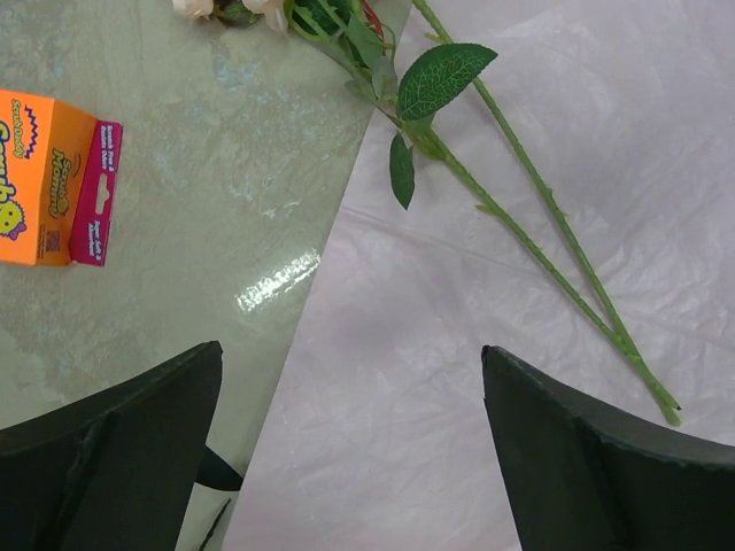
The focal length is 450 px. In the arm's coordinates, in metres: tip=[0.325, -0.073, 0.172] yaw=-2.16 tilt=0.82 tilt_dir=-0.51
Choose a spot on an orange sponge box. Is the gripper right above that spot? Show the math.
Orange sponge box: at (47, 134)
Going straight down, the gripper lands at: (377, 310)
Error right in the image ~ -0.198 m
Error up in the image ~ 0.107 m
Image right, in the arm's axes = (cos(yaw), sin(yaw)) = (cos(-2.16), sin(-2.16)) = (-0.556, -0.831)
Image up, in the arm's axes = (-sin(yaw), cos(yaw)) = (0.831, -0.556)
Move = error right * image right + error up * image up = -0.198 * (-0.556, -0.831) + 0.107 * (0.831, -0.556) = (0.199, 0.105) m
Goal = tip + move = (0.325, -0.073) + (0.199, 0.105) = (0.524, 0.032) m
Length of the move = sqrt(0.199**2 + 0.105**2) = 0.225 m
Lined up (within 0.02 m)? 0.225 >= 0.02, so no
